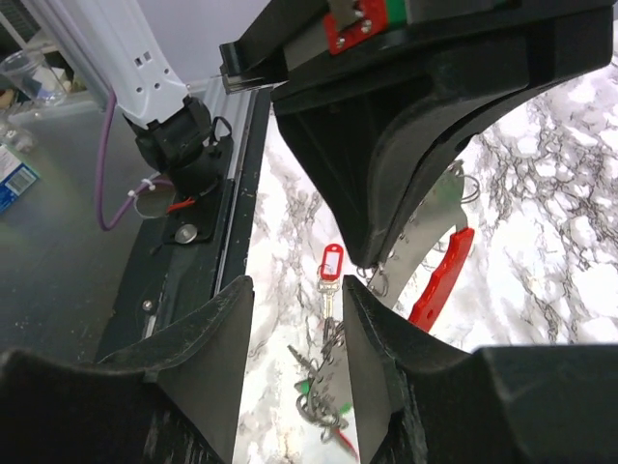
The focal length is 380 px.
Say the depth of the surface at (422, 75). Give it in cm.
From where the picture was taken, the surface at (422, 75) is about 7.2 centimetres away.
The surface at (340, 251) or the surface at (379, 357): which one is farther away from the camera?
Comparing the surface at (340, 251) with the surface at (379, 357), the object at greater depth is the surface at (340, 251).
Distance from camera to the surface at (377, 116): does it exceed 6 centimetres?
Yes
